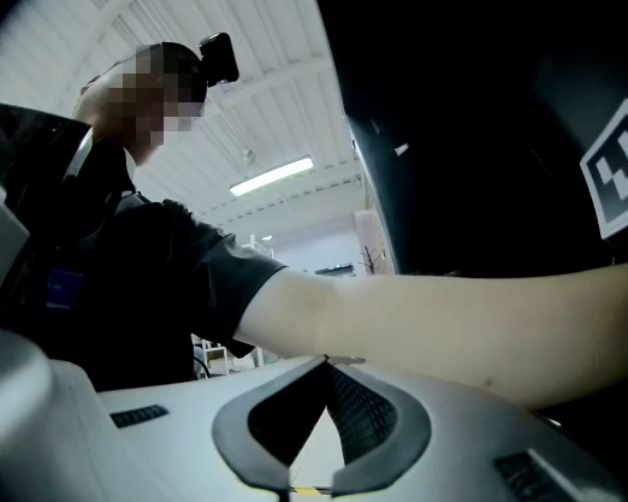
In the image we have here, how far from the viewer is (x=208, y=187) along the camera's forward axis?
263.7cm

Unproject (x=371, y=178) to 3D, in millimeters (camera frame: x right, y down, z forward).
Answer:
(81, -106, 248)

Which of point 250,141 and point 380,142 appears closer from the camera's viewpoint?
point 380,142

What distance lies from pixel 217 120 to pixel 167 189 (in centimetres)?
147.9

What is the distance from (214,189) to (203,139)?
92.6 centimetres

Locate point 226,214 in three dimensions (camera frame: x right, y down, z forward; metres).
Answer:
(-1.680, -0.710, 3.336)

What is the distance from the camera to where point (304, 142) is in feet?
7.36

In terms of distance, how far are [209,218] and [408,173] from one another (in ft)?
12.53

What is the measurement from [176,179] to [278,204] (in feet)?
5.71

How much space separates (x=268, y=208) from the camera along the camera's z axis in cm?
335.0

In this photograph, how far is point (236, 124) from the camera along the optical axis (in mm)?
1853

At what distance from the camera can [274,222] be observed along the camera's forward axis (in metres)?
3.34

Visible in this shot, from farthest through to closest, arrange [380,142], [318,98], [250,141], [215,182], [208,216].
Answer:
1. [208,216]
2. [215,182]
3. [250,141]
4. [318,98]
5. [380,142]

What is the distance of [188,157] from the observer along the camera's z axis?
207.4 centimetres

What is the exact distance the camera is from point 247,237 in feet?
11.41

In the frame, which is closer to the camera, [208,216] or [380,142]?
[380,142]

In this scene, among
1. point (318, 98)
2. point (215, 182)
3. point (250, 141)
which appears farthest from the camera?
point (215, 182)

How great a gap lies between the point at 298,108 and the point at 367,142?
2.13 meters

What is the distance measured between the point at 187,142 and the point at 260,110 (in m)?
1.01

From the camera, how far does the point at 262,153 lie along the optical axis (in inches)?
90.82

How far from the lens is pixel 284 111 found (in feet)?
5.97

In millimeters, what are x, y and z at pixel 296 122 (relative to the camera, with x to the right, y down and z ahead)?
(-226, -1554, 1964)
